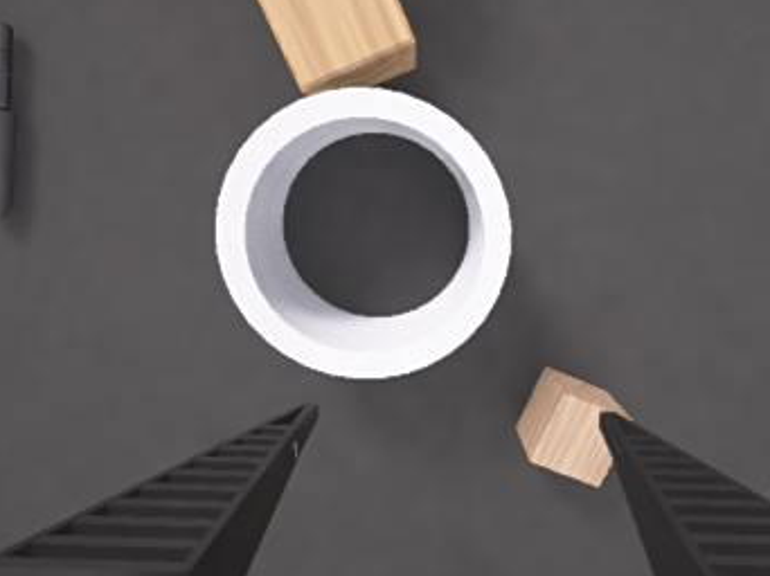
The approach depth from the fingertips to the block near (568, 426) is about 43 millimeters.
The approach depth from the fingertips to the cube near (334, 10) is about 40 millimeters.
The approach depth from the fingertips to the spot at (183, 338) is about 61 millimeters.
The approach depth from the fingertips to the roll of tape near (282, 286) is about 43 millimeters.
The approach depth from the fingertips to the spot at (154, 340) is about 60 millimeters.
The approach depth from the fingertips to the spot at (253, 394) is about 61 millimeters.
